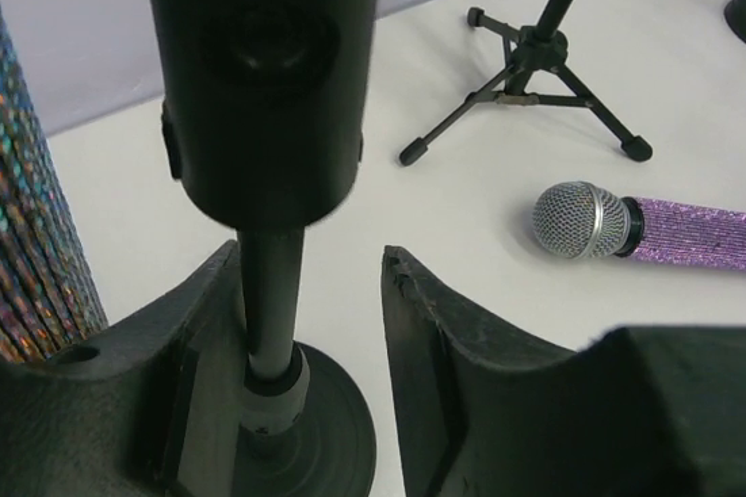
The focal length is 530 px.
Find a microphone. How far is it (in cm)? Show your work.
Location: (581, 221)
Endpoints: (645, 262), (649, 200)
Size in pixels = √((649 − 645)² + (262 − 200)²) = 62 px
True size ≈ 4.0 cm
Depth = focal length × true size / size in pixels = 530 × 4.0 / 62 = 34.2 cm
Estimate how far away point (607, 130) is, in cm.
42.5
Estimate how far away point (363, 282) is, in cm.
32.9
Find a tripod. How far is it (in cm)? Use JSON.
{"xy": [536, 46], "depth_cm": 36.9}
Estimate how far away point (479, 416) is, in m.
0.055
